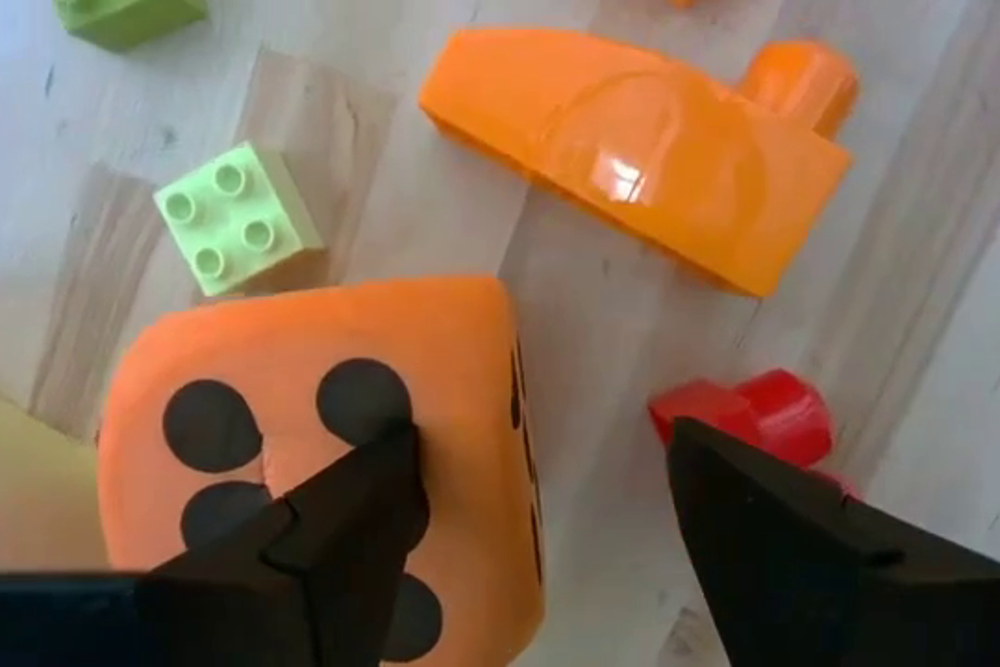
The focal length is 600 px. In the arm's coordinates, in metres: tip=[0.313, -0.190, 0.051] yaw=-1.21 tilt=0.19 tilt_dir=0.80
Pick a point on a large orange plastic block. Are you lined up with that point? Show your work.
Large orange plastic block: at (641, 138)
Going straight down, the gripper lands at: (541, 365)
Offset right in the image ≈ 0.021 m
Offset up in the image ≈ 0.059 m
Image right, in the arm's axes = (cos(yaw), sin(yaw)) = (cos(-1.21), sin(-1.21)) = (0.353, -0.936)
Image up, in the arm's axes = (-sin(yaw), cos(yaw)) = (0.936, 0.353)
Move = offset right × image right + offset up × image up = 0.021 × (0.353, -0.936) + 0.059 × (0.936, 0.353) = (0.063, 0.001) m
New position = tip + move = (0.313, -0.190) + (0.063, 0.001) = (0.376, -0.189) m
Length of the move = √(0.063² + 0.001²) = 0.063 m
Lined up (within 0.02 m)? 0.063 ≥ 0.02, so no
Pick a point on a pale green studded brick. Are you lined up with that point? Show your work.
Pale green studded brick: at (237, 219)
Going straight down, the gripper lands at: (541, 365)
Offset right in the image ≈ -0.079 m
Offset up in the image ≈ 0.042 m
Image right, in the arm's axes = (cos(yaw), sin(yaw)) = (cos(-1.21), sin(-1.21)) = (0.353, -0.936)
Image up, in the arm's axes = (-sin(yaw), cos(yaw)) = (0.936, 0.353)
Move = offset right × image right + offset up × image up = -0.079 × (0.353, -0.936) + 0.042 × (0.936, 0.353) = (0.011, 0.089) m
New position = tip + move = (0.313, -0.190) + (0.011, 0.089) = (0.324, -0.101) m
Length of the move = √(0.011² + 0.089²) = 0.090 m
Lined up (within 0.02 m)? 0.090 ≥ 0.02, so no
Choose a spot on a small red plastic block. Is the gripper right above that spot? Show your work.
Small red plastic block: at (760, 417)
Going straight down, the gripper lands at: (541, 365)
Offset right in the image ≈ 0.054 m
Offset up in the image ≈ -0.007 m
Image right, in the arm's axes = (cos(yaw), sin(yaw)) = (cos(-1.21), sin(-1.21)) = (0.353, -0.936)
Image up, in the arm's axes = (-sin(yaw), cos(yaw)) = (0.936, 0.353)
Move = offset right × image right + offset up × image up = 0.054 × (0.353, -0.936) + (-0.007) × (0.936, 0.353) = (0.013, -0.053) m
New position = tip + move = (0.313, -0.190) + (0.013, -0.053) = (0.326, -0.243) m
Length of the move = √(0.013² + (-0.053)²) = 0.055 m
Lined up (within 0.02 m)? 0.055 ≥ 0.02, so no
